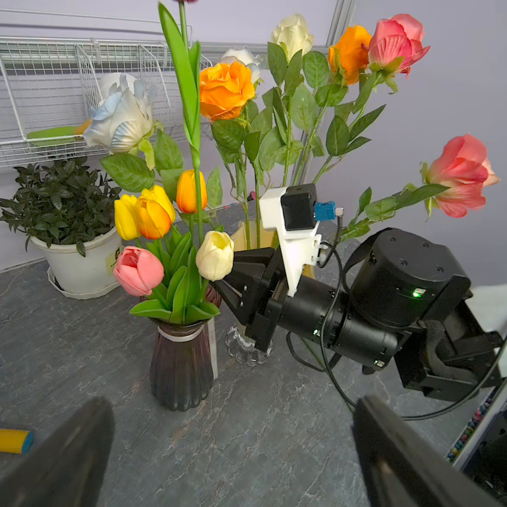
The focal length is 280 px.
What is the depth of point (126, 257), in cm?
23.3
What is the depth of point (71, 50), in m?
0.484
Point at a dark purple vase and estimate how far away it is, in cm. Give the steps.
Location: (181, 372)
Edges: (151, 364), (211, 366)
Apparent span = √((211 − 151)² + (366 − 364)²) = 60 px
True span ≈ 8.7 cm
Distance from the camera = focal length × true span / apparent span = 280 × 8.7 / 60 = 40.6 cm
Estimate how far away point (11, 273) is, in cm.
60.5
